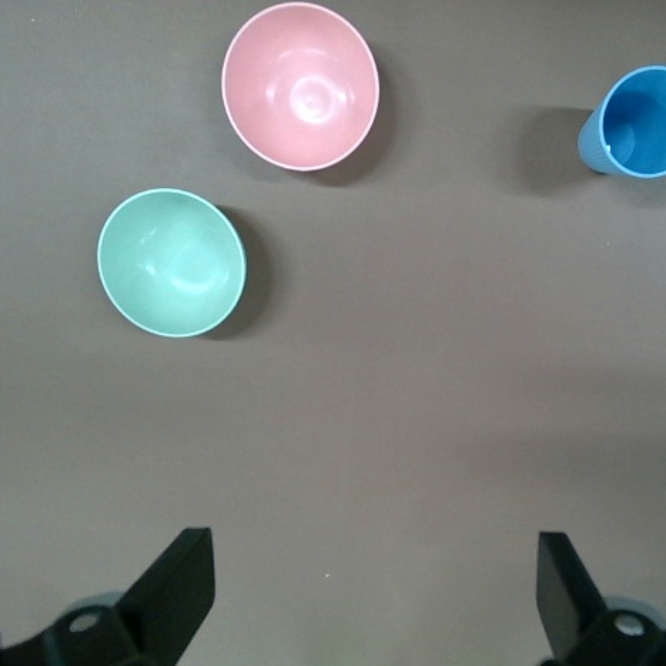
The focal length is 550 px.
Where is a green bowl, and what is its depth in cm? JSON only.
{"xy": [171, 255], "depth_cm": 54.3}
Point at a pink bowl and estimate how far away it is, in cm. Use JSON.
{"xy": [301, 76], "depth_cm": 50.7}
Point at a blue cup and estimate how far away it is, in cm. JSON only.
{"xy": [643, 133], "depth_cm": 51.1}
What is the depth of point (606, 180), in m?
0.538
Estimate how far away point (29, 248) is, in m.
0.550
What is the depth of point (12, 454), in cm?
59.6
